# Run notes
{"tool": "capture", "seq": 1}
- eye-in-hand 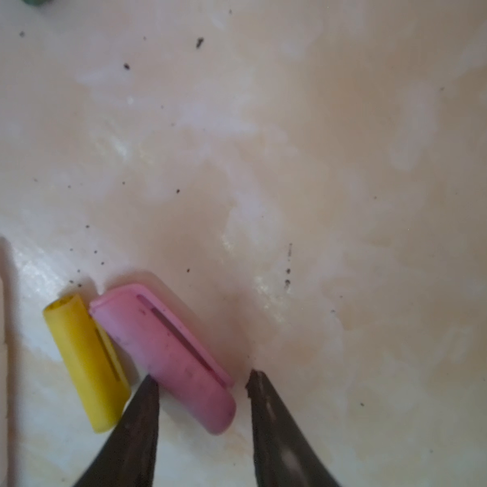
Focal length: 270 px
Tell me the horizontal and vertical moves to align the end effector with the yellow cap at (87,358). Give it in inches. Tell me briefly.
Just 1.4 inches left and 0.7 inches up.
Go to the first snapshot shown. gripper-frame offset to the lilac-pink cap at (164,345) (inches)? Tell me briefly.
That's 0.5 inches left, 0.7 inches up and 0.1 inches forward.
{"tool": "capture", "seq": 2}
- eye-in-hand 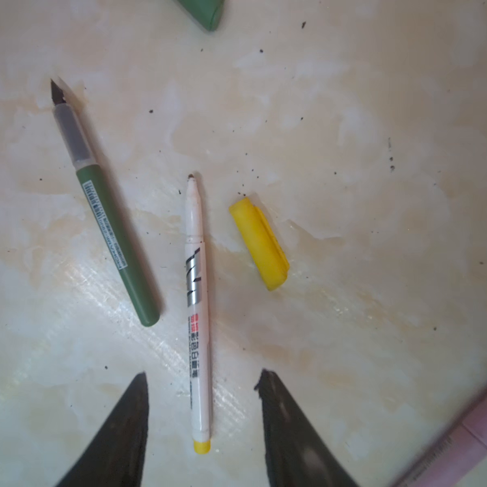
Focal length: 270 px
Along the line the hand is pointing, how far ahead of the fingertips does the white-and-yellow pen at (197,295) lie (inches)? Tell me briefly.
Approximately 1.7 inches.
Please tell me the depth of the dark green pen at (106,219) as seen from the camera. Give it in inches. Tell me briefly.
Depth: 5.2 inches.
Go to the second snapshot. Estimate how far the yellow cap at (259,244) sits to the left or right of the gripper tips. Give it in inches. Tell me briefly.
It's 1.1 inches right.
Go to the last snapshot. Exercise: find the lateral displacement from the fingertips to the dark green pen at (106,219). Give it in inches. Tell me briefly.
Estimate: 1.8 inches left.
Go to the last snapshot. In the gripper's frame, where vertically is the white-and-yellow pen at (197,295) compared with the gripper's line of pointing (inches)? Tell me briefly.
Should be 0.1 inches up.
